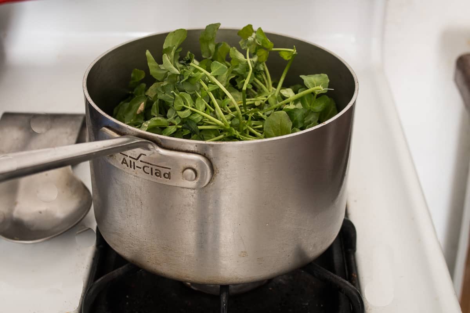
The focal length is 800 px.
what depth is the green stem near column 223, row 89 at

Roughly 623 mm.

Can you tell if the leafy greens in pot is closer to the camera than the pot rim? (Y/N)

N

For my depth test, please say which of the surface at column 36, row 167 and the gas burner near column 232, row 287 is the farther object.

Looks like the gas burner near column 232, row 287.

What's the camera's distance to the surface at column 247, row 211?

Roughly 559 mm from the viewpoint.

